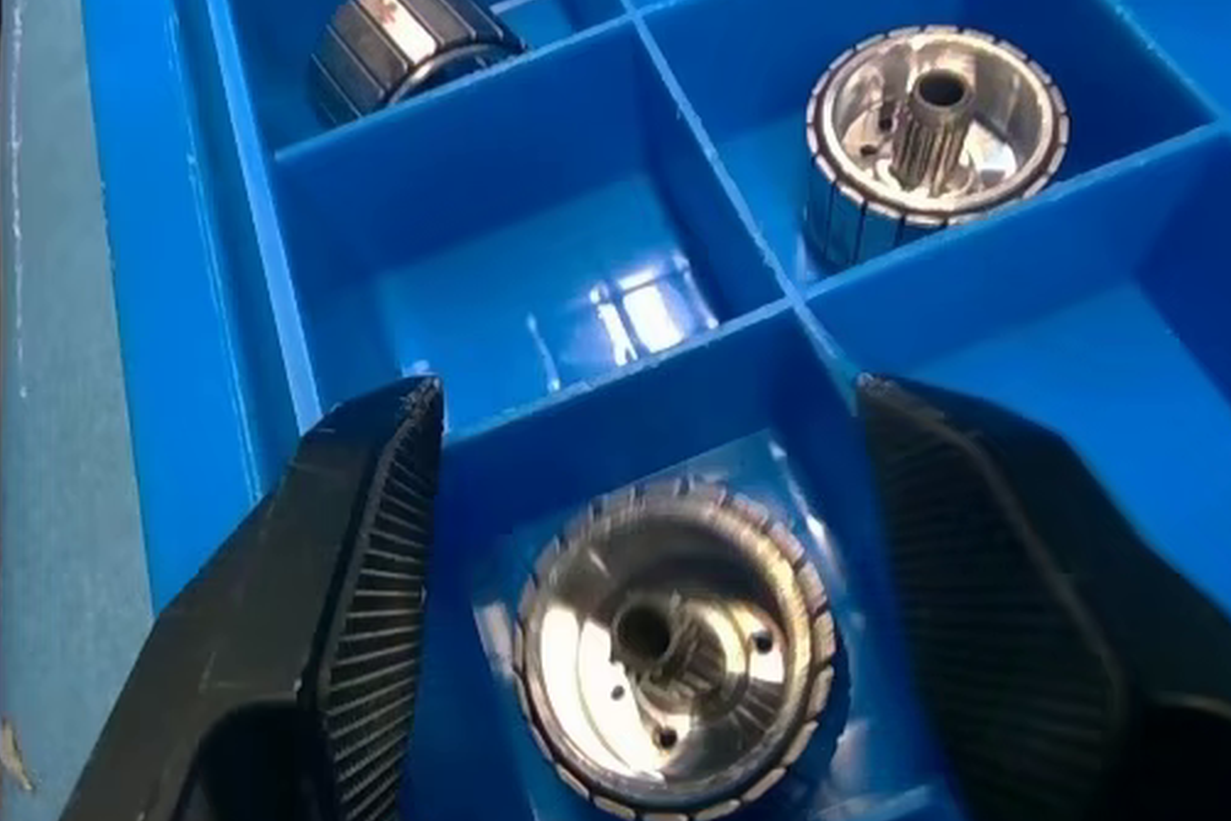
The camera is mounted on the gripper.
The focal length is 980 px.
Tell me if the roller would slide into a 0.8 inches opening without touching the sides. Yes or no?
no
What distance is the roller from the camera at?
4.2 inches
